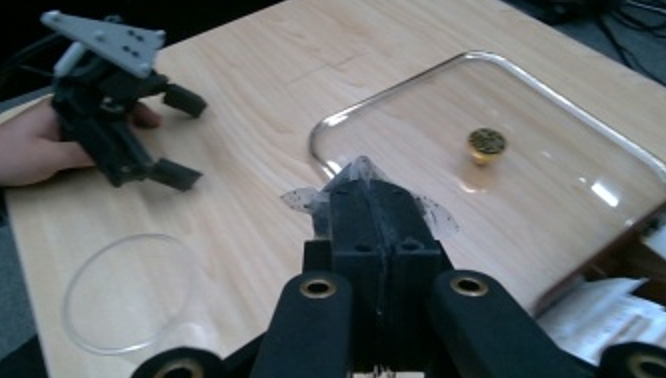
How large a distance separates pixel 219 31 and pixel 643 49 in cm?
155.2

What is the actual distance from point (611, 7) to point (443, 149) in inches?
63.88

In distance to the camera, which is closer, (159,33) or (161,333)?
(161,333)

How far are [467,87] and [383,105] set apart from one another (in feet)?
0.306

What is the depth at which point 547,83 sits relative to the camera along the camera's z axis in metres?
0.456

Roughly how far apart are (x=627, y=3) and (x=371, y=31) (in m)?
1.639

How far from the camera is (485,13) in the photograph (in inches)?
21.27

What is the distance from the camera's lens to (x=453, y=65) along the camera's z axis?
0.480 m

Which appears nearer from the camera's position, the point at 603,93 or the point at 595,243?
the point at 595,243

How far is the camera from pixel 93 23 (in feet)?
0.968

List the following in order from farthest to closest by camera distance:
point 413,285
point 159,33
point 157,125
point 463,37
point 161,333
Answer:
point 463,37
point 157,125
point 159,33
point 161,333
point 413,285

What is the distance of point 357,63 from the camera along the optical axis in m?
0.491

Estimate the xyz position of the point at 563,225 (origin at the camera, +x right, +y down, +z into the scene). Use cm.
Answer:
(18.6, 2.9, 35.2)

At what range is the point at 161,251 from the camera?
0.353 meters

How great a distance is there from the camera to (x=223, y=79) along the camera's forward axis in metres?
0.485

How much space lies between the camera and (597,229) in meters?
0.348

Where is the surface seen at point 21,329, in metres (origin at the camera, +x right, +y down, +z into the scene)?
(-0.728, 0.326, 1.004)

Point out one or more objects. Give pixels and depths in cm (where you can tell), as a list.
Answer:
- cup (131, 295): 33.0 cm
- small crinkled translucent packet (437, 215)
